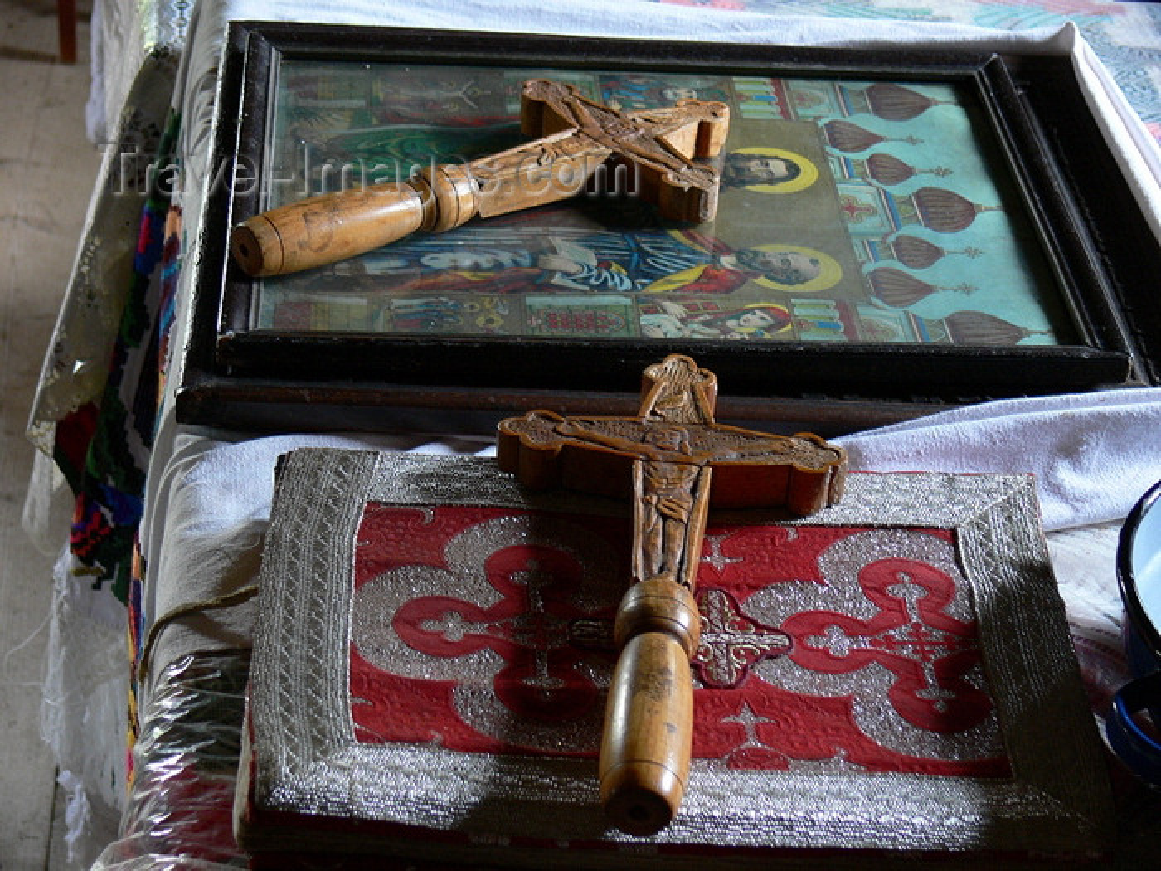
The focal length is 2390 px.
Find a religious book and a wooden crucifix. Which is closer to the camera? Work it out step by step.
Religious book: pixel (791, 681), depth ≈ 91.9 cm
Wooden crucifix: pixel (505, 178), depth ≈ 117.9 cm
Depths: 91.9 < 117.9
Closer to the camera: religious book
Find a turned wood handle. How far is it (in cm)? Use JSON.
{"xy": [649, 709], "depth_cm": 83.4}
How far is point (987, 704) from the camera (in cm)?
91.4
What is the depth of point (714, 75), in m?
1.341
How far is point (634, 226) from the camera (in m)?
1.199
